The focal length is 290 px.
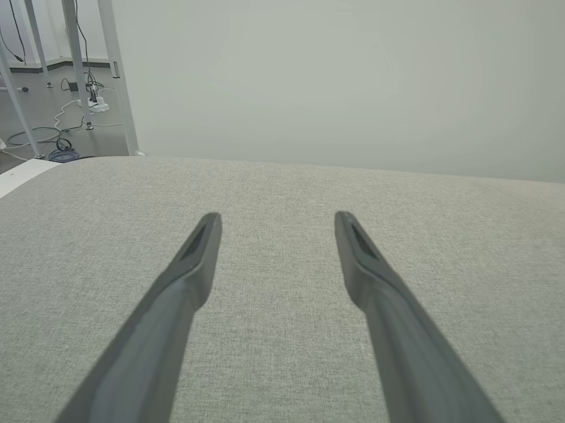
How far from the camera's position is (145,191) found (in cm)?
35.6

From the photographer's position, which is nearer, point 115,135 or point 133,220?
point 133,220

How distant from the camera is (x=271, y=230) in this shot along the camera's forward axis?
1.016 ft

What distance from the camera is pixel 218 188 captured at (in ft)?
1.217

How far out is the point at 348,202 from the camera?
368mm

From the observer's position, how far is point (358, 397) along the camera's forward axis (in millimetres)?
192

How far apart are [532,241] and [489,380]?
0.688ft

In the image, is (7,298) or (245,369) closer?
(245,369)

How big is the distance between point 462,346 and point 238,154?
1.950ft

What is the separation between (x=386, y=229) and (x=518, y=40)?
1.773 ft

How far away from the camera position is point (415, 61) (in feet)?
1.885

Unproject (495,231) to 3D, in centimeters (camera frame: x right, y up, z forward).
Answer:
(25.0, -2.4, 34.5)

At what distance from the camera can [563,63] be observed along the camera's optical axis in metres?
0.570

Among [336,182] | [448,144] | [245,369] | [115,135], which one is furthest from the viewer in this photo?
[115,135]

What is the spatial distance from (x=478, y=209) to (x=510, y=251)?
0.274 feet

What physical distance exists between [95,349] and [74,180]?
0.916ft

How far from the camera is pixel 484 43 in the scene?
0.551 metres

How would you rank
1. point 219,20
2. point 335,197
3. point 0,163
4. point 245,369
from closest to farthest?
point 245,369 < point 335,197 < point 219,20 < point 0,163

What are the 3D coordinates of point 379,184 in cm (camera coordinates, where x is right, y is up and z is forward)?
(14.0, 3.9, 42.1)

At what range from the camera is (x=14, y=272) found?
23.9 centimetres

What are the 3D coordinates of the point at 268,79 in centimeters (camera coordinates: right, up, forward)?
(-3.1, 28.3, 59.6)

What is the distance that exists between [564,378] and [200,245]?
289mm

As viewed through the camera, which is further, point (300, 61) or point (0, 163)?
point (0, 163)
